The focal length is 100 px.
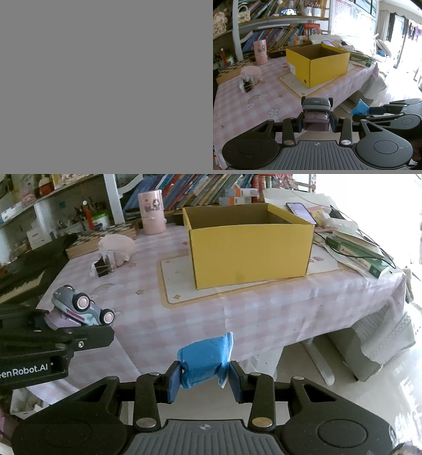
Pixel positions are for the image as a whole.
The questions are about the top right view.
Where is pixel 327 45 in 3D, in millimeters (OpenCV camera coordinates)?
(58, -259, 529)

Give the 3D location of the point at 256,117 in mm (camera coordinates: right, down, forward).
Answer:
(-193, 87, 256)

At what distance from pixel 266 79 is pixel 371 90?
3.220 feet

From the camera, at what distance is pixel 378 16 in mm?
2235

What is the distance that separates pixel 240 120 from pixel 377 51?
10.436 ft

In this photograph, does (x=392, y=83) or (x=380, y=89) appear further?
(x=392, y=83)

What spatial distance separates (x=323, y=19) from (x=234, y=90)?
3.602 feet

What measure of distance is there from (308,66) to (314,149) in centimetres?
30.5

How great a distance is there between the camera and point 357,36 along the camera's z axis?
1.881 meters

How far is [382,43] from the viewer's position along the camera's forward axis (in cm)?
233.9

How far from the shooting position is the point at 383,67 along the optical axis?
5.058 ft

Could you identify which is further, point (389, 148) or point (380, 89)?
point (380, 89)

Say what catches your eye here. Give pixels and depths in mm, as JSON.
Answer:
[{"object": "small black clip holder", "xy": [247, 85], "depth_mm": 334}, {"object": "pink cylinder", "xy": [260, 52], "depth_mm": 515}, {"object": "pink checked table", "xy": [239, 104], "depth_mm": 284}, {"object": "pink plush pig", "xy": [251, 72], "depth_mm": 354}, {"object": "blue packet", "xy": [360, 109], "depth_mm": 194}, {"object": "open yellow cardboard box", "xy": [317, 65], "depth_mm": 345}]

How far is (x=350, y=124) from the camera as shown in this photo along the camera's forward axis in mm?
84

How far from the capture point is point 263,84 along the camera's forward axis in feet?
1.291

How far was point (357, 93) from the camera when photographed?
1.158 meters

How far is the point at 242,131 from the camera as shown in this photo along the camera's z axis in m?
0.208

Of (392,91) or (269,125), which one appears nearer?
(269,125)
